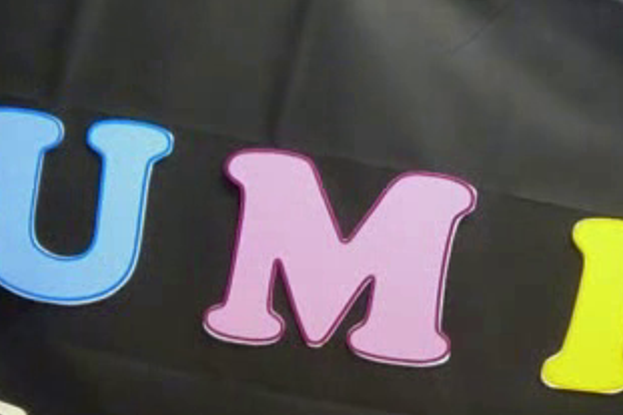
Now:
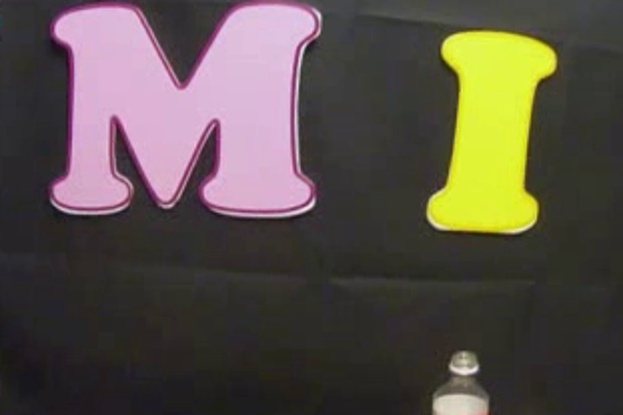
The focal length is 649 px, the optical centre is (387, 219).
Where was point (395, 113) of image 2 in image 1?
[527, 285]
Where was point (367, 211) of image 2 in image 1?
[491, 367]
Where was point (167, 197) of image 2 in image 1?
[316, 338]
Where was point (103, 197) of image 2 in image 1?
[256, 330]
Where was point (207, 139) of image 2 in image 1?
[361, 291]
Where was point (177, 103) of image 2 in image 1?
[338, 256]
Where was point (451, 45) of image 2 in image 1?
[581, 228]
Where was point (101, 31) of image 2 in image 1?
[274, 176]
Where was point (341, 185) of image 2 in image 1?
[473, 344]
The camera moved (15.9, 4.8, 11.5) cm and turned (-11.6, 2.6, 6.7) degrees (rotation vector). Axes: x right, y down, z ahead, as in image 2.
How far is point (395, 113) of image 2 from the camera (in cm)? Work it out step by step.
In image 1: (527, 285)
Lens distortion: too large to triangulate
Depth by eye ~ 85.8 cm
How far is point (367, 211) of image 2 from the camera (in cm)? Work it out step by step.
In image 1: (491, 367)
Lens distortion: too large to triangulate
Depth by eye ~ 87.0 cm
